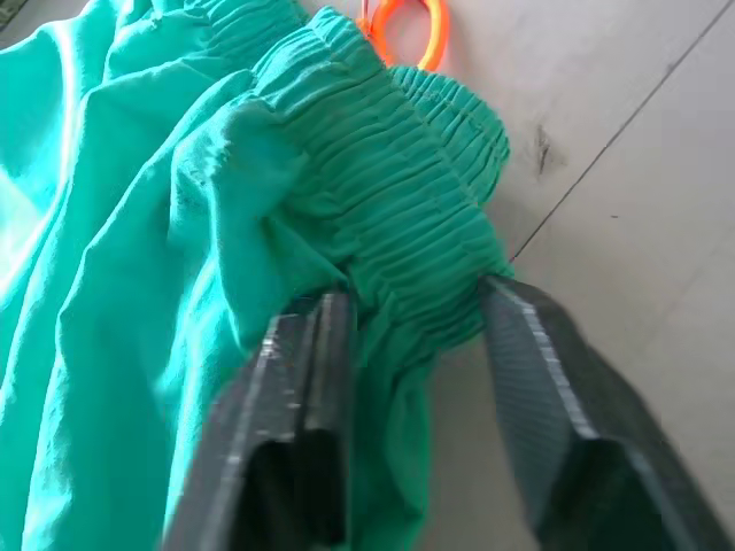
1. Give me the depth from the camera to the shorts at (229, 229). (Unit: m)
0.088 m
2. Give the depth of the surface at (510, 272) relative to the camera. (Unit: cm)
10.2 cm
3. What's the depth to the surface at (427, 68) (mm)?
130 mm
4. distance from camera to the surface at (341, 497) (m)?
0.063 m
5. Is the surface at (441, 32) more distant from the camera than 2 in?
yes
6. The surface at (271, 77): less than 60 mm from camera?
no
